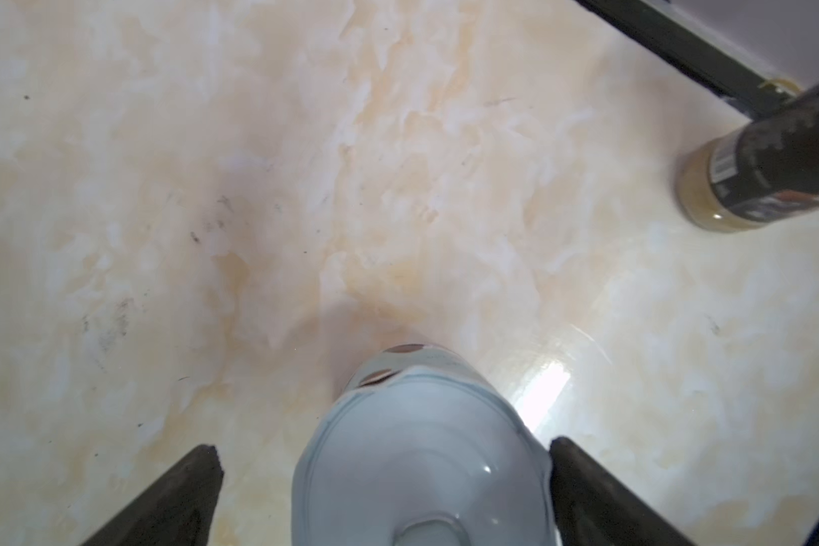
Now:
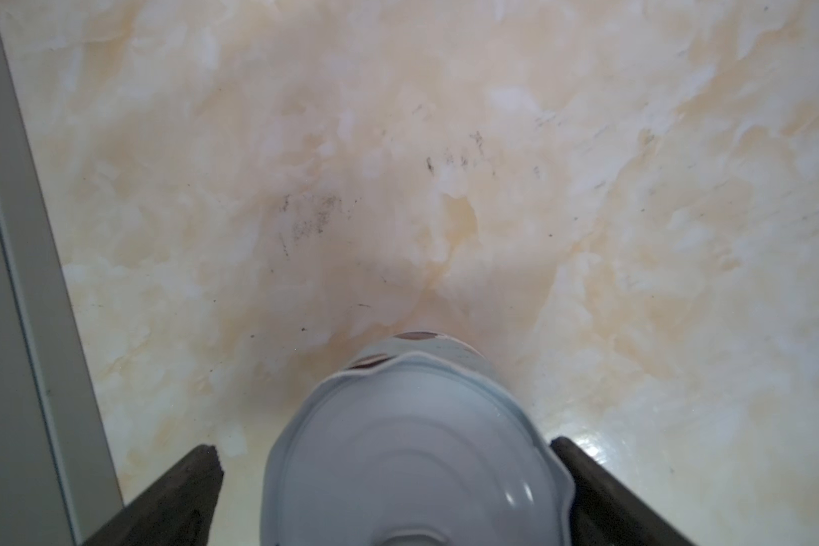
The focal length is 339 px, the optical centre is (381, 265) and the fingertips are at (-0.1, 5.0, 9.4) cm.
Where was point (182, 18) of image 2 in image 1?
out of view
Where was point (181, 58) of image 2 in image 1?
out of view
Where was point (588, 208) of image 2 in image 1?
[324, 219]
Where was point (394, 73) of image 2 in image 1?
[140, 175]
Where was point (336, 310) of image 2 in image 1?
[162, 394]
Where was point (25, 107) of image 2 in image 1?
out of view
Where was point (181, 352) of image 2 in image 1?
[34, 505]
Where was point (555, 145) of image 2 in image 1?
[284, 182]
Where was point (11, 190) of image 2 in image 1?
out of view
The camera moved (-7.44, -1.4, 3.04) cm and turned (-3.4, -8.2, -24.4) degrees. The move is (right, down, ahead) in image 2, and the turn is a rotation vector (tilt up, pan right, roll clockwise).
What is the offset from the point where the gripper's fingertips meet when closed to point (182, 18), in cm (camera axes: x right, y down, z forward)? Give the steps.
Same point in image 1: out of view, so can't triangulate
Estimated depth ≈ 17.6 cm
Right of the camera ≈ -10.3 cm
Down from the camera ≈ -12.0 cm
From the fingertips = (right, down, depth) - fingertips = (-10.3, -12.0, 17.6) - (-0.1, 5.0, 9.4) = (-10.2, -17.0, 8.2) cm
If I closed now, would that point be between the fingertips? no
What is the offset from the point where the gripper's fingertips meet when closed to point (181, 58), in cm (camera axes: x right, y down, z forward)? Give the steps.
Same point in image 1: out of view, so can't triangulate
Estimated depth ≈ 17.4 cm
Right of the camera ≈ -10.2 cm
Down from the camera ≈ -9.9 cm
From the fingertips = (right, down, depth) - fingertips = (-10.2, -9.9, 17.4) - (-0.1, 5.0, 9.4) = (-10.1, -14.9, 8.0) cm
If I closed now, would that point be between the fingertips? no
